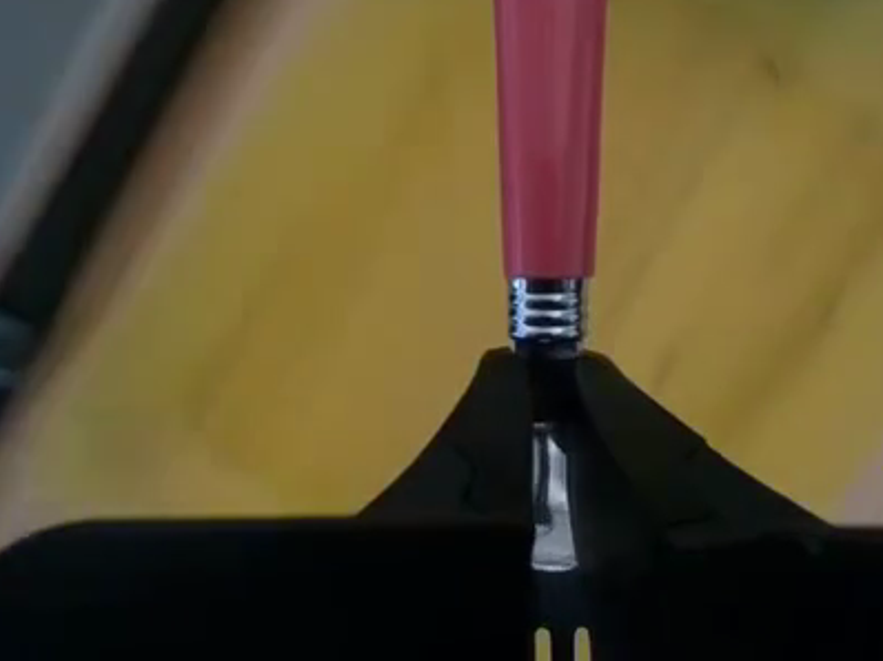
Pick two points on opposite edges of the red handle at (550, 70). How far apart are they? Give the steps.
Real span ≈ 1.4 cm
Edges: (498, 70), (602, 70)
Apparent span = 602 − 498 = 104 px
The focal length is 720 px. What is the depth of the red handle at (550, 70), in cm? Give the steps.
Depth = focal length × real span ÷ apparent span = 720 × 1.4 ÷ 104 = 9.7 cm
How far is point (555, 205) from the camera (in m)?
0.098
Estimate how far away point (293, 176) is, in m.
0.252
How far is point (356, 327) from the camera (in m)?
0.250
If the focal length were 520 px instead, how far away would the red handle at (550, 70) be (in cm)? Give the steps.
Depth = focal length × real span ÷ apparent span = 520 × 1.4 ÷ 104 = 7.0 cm
